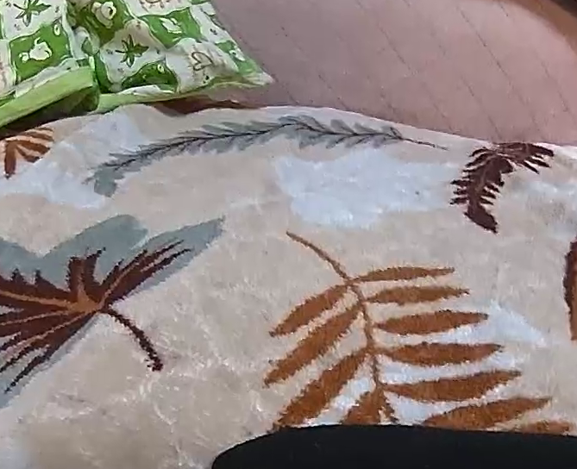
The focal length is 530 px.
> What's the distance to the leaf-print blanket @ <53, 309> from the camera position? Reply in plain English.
Maybe 21 centimeters.
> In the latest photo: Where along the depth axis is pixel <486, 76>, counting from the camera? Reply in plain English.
I'd estimate 44 centimeters.
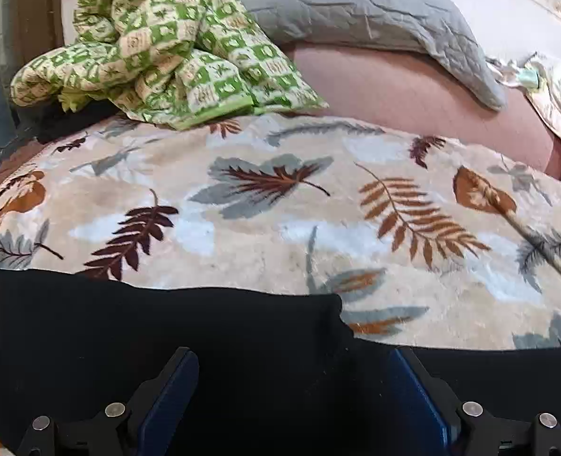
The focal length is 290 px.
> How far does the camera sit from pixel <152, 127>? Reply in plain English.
46 centimeters.
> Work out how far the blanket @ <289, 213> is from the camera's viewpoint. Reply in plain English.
Roughly 27 centimeters.
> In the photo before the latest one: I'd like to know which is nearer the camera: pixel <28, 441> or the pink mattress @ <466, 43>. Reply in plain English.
Closer: pixel <28, 441>
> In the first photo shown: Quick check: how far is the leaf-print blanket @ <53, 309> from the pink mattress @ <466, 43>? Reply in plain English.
~39 centimeters
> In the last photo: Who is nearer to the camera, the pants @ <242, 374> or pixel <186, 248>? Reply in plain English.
Closer: the pants @ <242, 374>
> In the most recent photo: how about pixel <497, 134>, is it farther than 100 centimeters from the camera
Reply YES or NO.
NO
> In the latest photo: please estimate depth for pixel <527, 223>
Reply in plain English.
Maybe 31 centimeters.
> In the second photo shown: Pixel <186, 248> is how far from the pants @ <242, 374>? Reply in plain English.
The distance is about 13 centimeters.
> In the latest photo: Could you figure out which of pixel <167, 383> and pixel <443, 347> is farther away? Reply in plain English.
Pixel <443, 347>, it's more distant.
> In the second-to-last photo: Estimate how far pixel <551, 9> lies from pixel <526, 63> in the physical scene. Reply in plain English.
Estimated: 6 centimeters.
